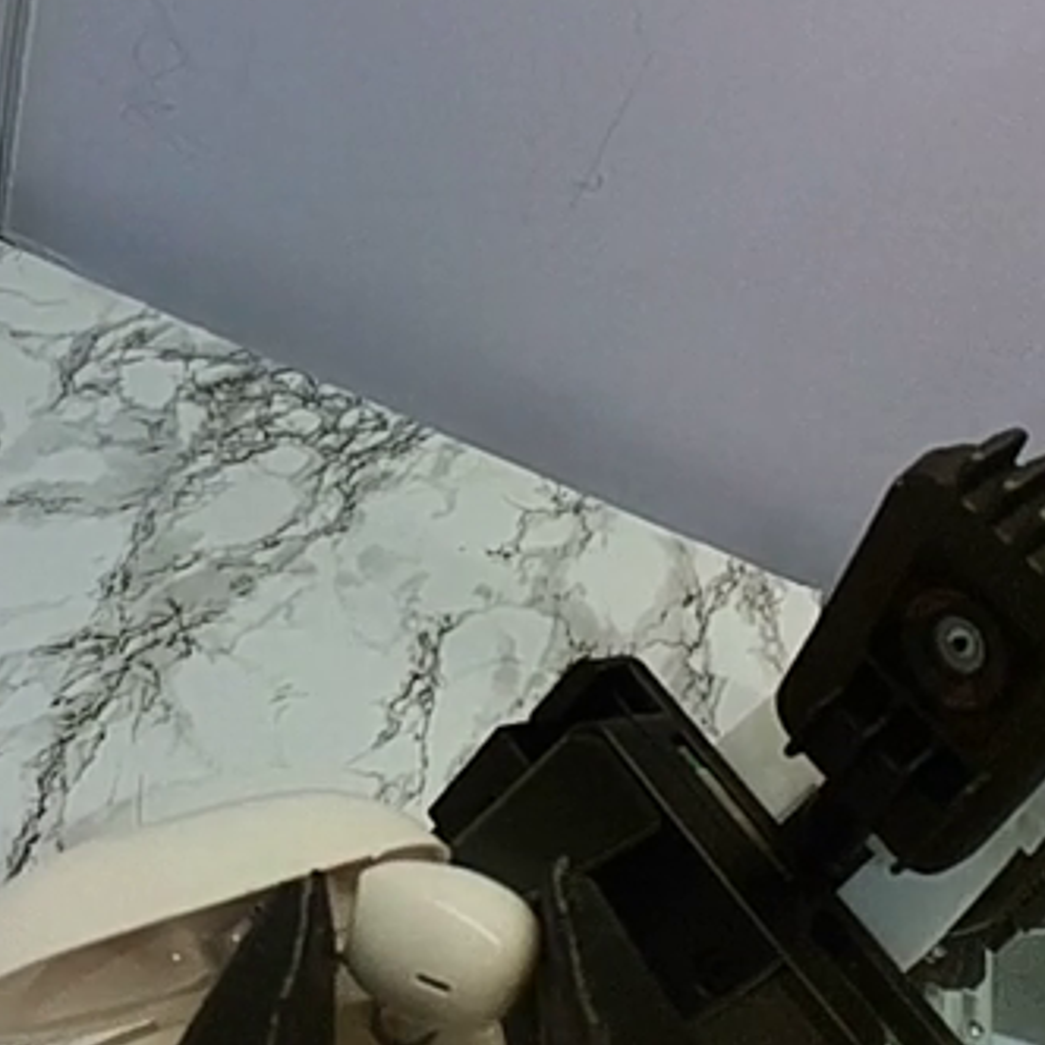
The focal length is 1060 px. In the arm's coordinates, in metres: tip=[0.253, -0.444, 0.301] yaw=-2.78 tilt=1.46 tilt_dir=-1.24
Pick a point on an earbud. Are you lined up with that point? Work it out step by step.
Earbud: at (445, 942)
Where the gripper would land if lowered straight down: (435, 926)
Offset right in the image ≈ -0.001 m
Offset up in the image ≈ -0.005 m
Image right, in the arm's axes = (cos(yaw), sin(yaw)) = (cos(-2.78), sin(-2.78)) = (-0.935, -0.354)
Image up, in the arm's axes = (-sin(yaw), cos(yaw)) = (0.354, -0.935)
Move = offset right · image right + offset up · image up = -0.001 · (-0.935, -0.354) + (-0.005) · (0.354, -0.935) = (-0.001, 0.005) m
Goal = tip + move = (0.253, -0.444) + (-0.001, 0.005) = (0.252, -0.439) m
Distance to move = √((-0.001)² + 0.005²) = 0.005 m
Lined up (within 0.02 m)? 0.005 < 0.02, so yes
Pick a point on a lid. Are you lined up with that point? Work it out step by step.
Lid: at (114, 933)
Where the gripper would land if lowered straight down: (435, 926)
Offset right in the image ≈ -0.030 m
Offset up in the image ≈ -0.006 m
Image right, in the arm's axes = (cos(yaw), sin(yaw)) = (cos(-2.78), sin(-2.78)) = (-0.935, -0.354)
Image up, in the arm's axes = (-sin(yaw), cos(yaw)) = (0.354, -0.935)
Move = offset right · image right + offset up · image up = -0.030 · (-0.935, -0.354) + (-0.006) · (0.354, -0.935) = (0.026, 0.016) m
Goal = tip + move = (0.253, -0.444) + (0.026, 0.016) = (0.279, -0.428) m
Distance to move = √(0.026² + 0.016²) = 0.031 m
Lined up (within 0.02 m)? 0.031 ≥ 0.02, so no
